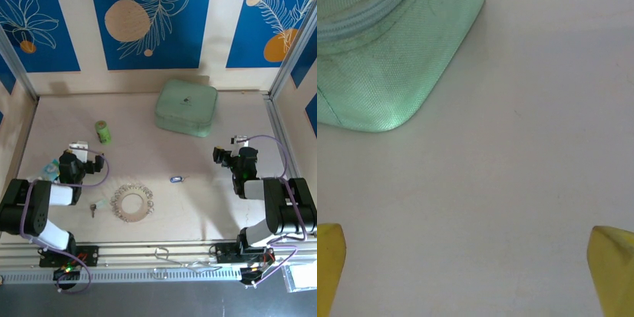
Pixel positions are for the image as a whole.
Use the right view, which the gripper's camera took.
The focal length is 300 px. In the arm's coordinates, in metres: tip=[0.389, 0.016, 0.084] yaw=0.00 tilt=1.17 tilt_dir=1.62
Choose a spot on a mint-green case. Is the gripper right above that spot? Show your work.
Mint-green case: pixel (365, 41)
Spot straight below the gripper: (482, 292)
Error right in the image: about -0.056 m
Error up in the image: about 0.109 m
Image right, in the arm's axes = (cos(yaw), sin(yaw)) = (cos(0.00), sin(0.00)) = (1.000, 0.000)
Image up, in the arm's axes = (-sin(yaw), cos(yaw)) = (0.000, 1.000)
Move = error right * image right + error up * image up = -0.056 * (1.000, 0.000) + 0.109 * (0.000, 1.000) = (-0.056, 0.109) m
Goal = tip + move = (0.389, 0.016) + (-0.056, 0.109) = (0.333, 0.125) m
Length of the move = sqrt((-0.056)^2 + 0.109^2) = 0.123 m
Lined up (within 0.02 m)? 0.123 >= 0.02, so no
